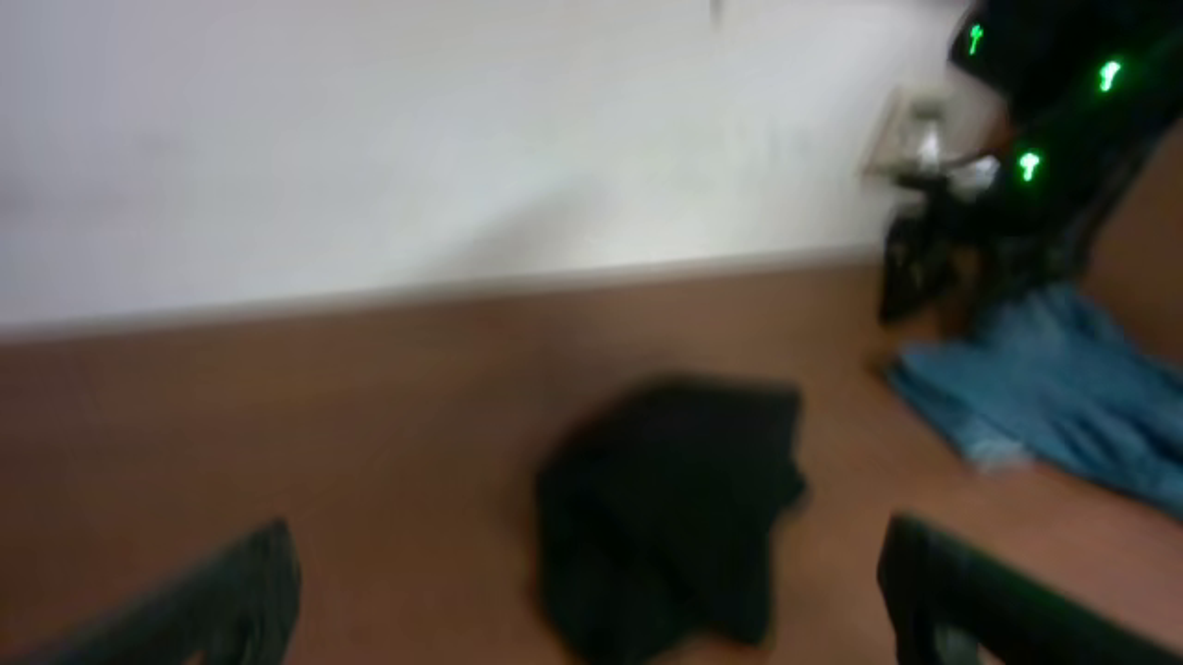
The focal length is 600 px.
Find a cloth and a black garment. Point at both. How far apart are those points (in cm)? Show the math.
Cloth: pixel (1045, 390), depth: about 70.0 cm
Black garment: pixel (671, 479), depth: about 43.6 cm
Offset across the image: about 47.8 cm
Depth offset = 70.0 - 43.6 = 26.4 cm
Distance = sqrt(offset across the image^2 + depth offset^2) = sqrt(47.8^2 + 26.4^2) = 54.6 cm
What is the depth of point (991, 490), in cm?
57.9
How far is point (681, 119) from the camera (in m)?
0.71
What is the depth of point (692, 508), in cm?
43.4
